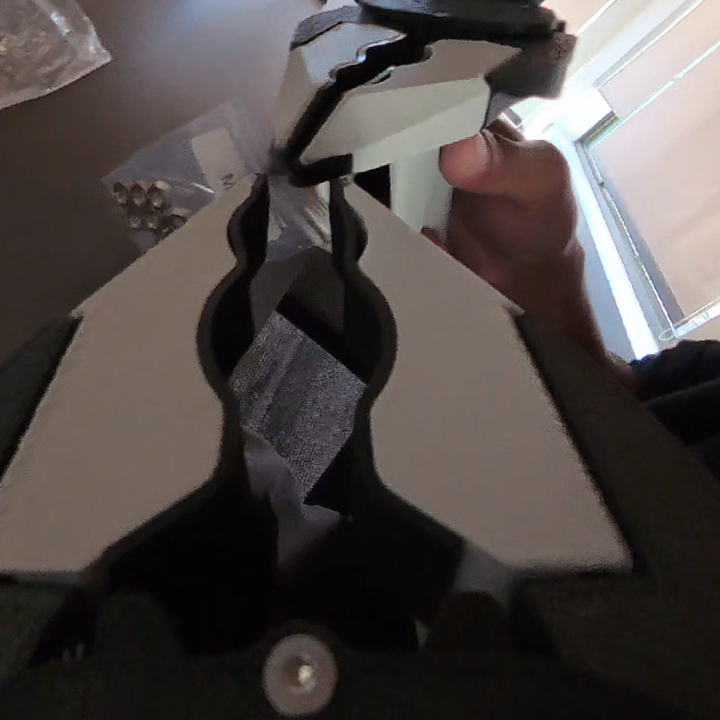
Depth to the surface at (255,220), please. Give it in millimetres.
118 mm
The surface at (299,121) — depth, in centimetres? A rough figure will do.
15 cm
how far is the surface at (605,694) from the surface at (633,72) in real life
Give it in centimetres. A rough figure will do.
536 cm
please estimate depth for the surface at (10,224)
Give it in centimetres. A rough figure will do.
17 cm
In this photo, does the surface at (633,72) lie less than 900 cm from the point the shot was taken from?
yes
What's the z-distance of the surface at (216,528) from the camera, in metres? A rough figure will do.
0.07 m
